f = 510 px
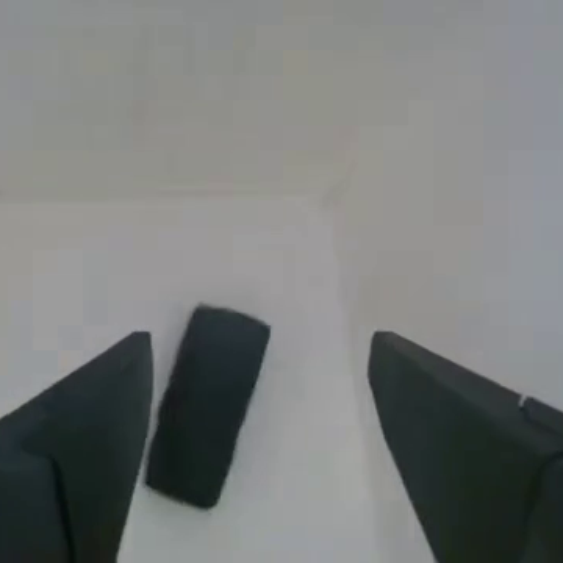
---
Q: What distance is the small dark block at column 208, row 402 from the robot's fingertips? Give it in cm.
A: 16.3 cm away.
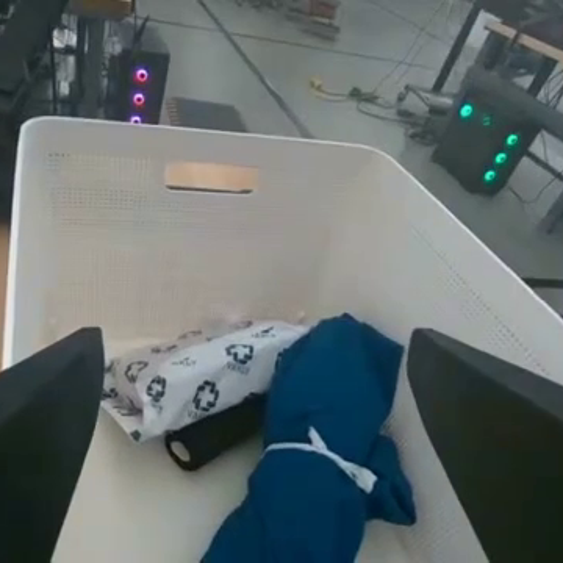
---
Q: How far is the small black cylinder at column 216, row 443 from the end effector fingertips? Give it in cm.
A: Roughly 30.9 cm.
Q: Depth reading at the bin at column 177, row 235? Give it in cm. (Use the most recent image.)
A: Estimated at 42.3 cm.
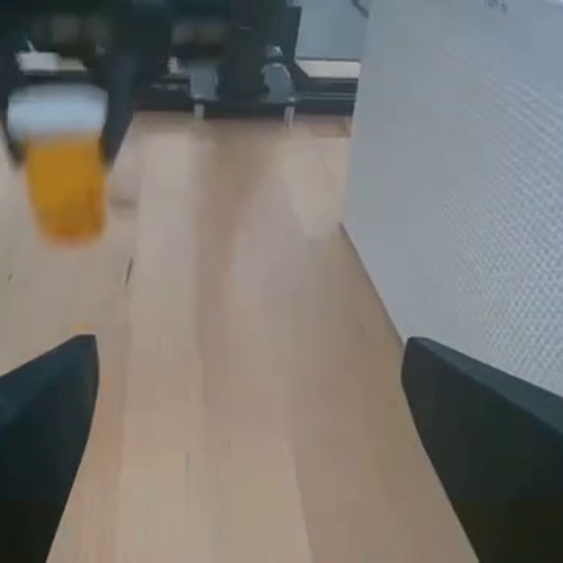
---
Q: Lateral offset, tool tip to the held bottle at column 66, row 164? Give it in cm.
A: That's 7.7 cm left.
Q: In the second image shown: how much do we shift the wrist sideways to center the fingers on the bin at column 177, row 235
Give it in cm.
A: Looks like 3.6 cm left.
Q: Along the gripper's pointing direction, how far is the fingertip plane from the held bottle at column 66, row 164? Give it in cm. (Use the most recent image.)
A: 14.4 cm from the fingertips.
